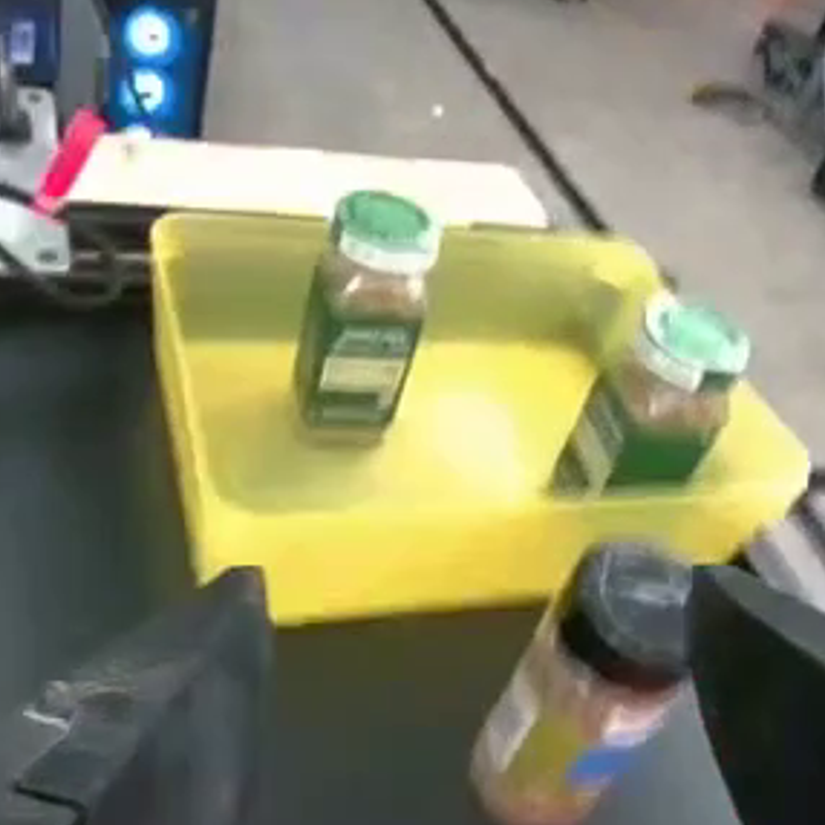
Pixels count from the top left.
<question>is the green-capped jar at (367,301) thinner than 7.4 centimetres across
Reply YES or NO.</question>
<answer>YES.</answer>
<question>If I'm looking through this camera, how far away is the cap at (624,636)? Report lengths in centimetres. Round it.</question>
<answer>25 centimetres.</answer>
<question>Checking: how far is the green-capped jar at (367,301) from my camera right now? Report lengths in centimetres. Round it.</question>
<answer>38 centimetres.</answer>
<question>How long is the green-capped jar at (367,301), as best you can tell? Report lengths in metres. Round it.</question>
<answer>0.11 metres.</answer>
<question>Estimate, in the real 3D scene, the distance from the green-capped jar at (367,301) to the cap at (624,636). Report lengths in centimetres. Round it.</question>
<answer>18 centimetres.</answer>
